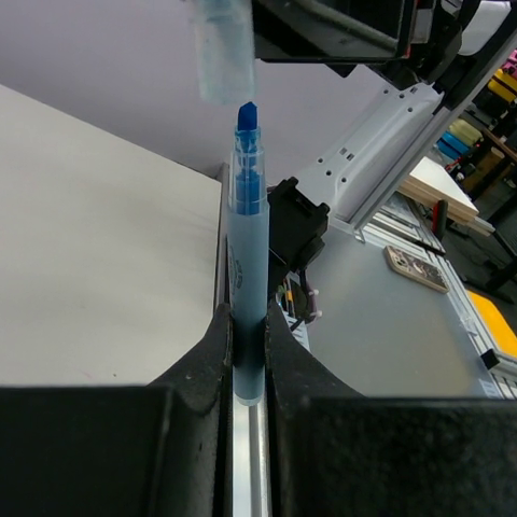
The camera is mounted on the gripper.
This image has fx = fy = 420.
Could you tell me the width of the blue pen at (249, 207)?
1.0 centimeters
